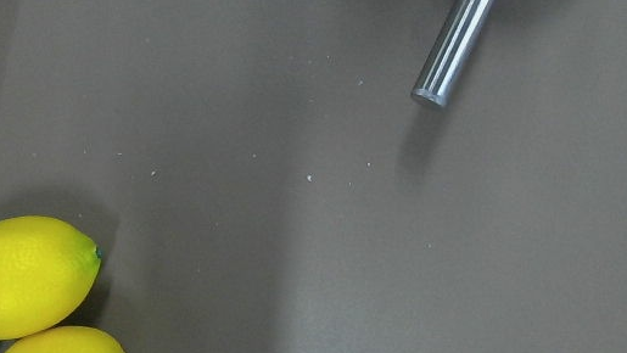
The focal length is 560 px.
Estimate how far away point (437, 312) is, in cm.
33.9
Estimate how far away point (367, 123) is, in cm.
34.1
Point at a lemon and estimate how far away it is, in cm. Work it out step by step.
Position in the image: (12, 278)
Endpoints: (0, 221), (36, 330)
Apparent size = √((36 − 0)² + (330 − 221)²) = 115 px
True size ≈ 6.4 cm
Depth = focal length × true size ÷ apparent size = 560 × 6.4 ÷ 115 = 31.2 cm
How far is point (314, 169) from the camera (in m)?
0.343
